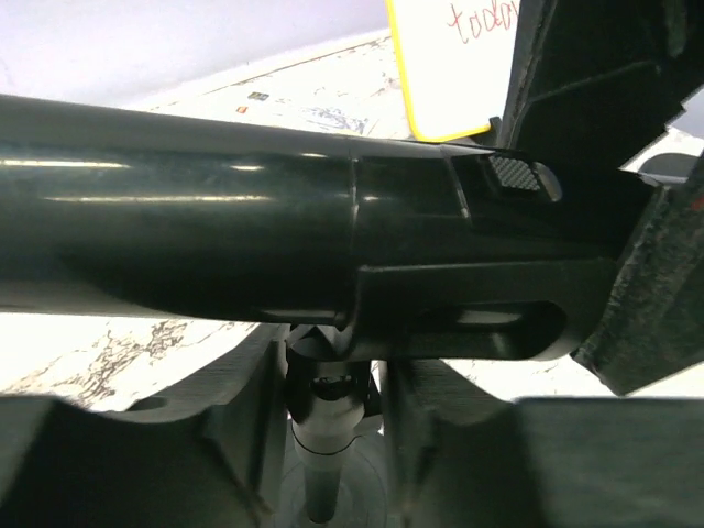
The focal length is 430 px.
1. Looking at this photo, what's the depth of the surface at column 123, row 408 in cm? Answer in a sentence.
The camera is separated from the surface at column 123, row 408 by 27.6 cm.
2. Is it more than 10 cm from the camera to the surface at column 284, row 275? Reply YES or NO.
NO
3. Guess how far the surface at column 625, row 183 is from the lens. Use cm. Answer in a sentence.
By my estimate, the surface at column 625, row 183 is 7.9 cm from the camera.
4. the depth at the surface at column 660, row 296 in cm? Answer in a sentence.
The camera depth at the surface at column 660, row 296 is 6.9 cm.
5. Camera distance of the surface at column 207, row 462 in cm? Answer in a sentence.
The camera is separated from the surface at column 207, row 462 by 6.2 cm.
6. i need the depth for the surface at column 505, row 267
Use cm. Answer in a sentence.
In camera coordinates, the surface at column 505, row 267 has a depth of 6.8 cm.
